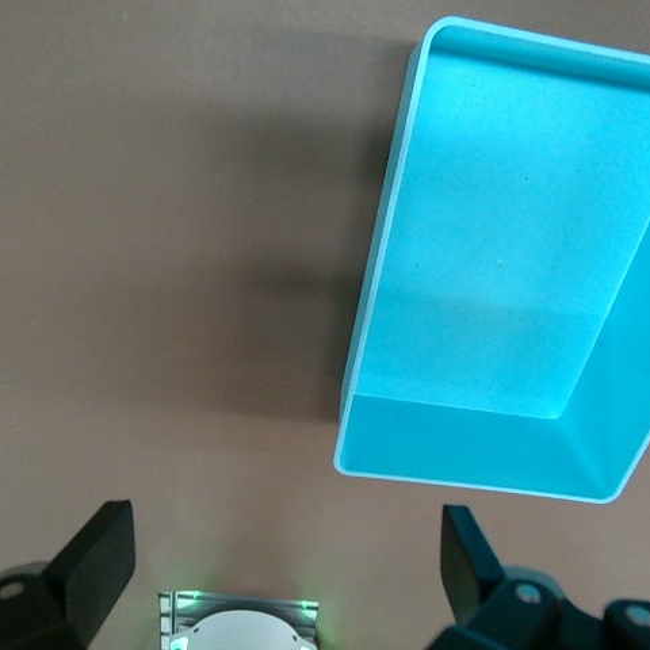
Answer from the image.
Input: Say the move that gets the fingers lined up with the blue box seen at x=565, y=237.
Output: Right: 8.2in, up: 4.0in
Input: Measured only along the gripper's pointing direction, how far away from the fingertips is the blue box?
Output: About 10.9in
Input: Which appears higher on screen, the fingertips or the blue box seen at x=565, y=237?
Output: The blue box seen at x=565, y=237
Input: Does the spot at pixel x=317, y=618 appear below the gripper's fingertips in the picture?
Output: Yes
